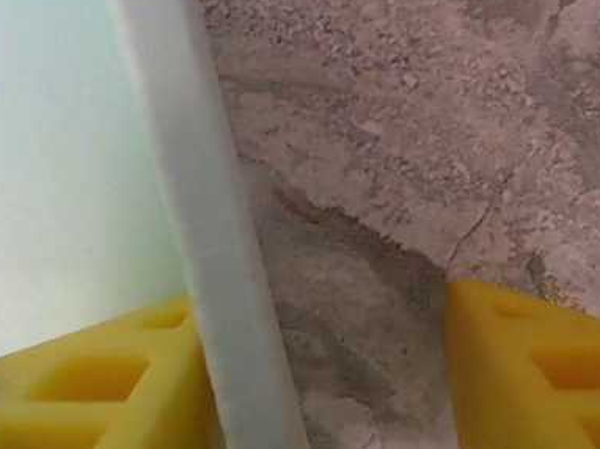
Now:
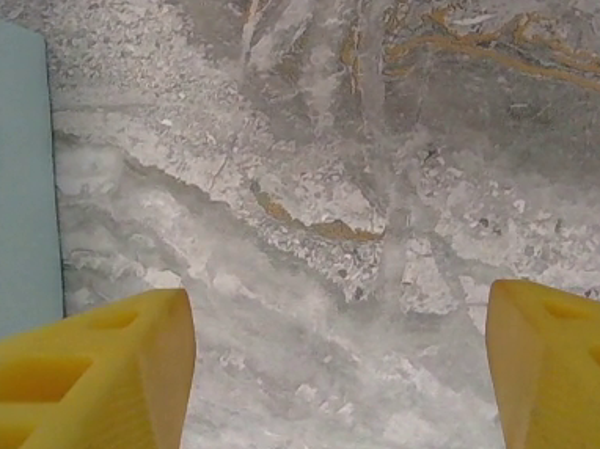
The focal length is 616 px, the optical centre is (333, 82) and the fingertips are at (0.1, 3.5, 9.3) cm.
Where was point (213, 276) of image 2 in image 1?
[437, 413]
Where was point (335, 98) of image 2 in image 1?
out of view
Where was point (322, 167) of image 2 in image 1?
out of view
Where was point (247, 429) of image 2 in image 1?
out of view
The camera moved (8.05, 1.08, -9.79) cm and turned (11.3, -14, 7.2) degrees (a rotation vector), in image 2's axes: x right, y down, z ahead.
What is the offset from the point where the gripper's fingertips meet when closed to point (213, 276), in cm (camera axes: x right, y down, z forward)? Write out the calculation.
Same point in image 1: (437, 413)
Lens distortion: small
Without the rotation = (437, 413) rotated by (-11.3, 14, -7.2) degrees = (693, 602)
Shift in x = 693 − 213 = 480 px
Pixels from centre = 693 − 333 = 360 px
Depth = (focal length × move right − pixels from centre × move ahead) ÷ shift = (616 × 8.05 − 360 × (-9.79)) ÷ 480 = (4958.8 − (-3524.4)) ÷ 480 = 8483.2 ÷ 480 = 17.7 cm
Right of the camera = (x − centre x) × depth ÷ focal length = (213 − 333) × 17.7 ÷ 616 = -3.4 cm
Down from the camera = (y − centre y) × depth ÷ focal length = (276 − 82) × 17.7 ÷ 616 = 5.6 cm
From the fingertips = (right, down, depth) − fingertips = (-3.4, 5.6, 17.7) − (0.1, 3.5, 9.3) = (-3.5, 2.1, 8.4) cm
Between the fingers? no
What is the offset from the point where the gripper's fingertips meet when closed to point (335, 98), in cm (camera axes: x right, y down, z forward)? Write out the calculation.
Same point in image 1: out of view, so can't triangulate
Depth by eye ≈ 17.4 cm
Right of the camera = (x − centre x) × depth ÷ focal length = (335 − 333) × 17.4 ÷ 616 = 0.1 cm
Down from the camera = (y − centre y) × depth ÷ focal length = (98 − 82) × 17.4 ÷ 616 = 0.5 cm
From the fingertips = (right, down, depth) − fingertips = (0.1, 0.5, 17.4) − (0.1, 3.5, 9.3) = (0.0, -3.0, 8.1) cm
Between the fingers? no
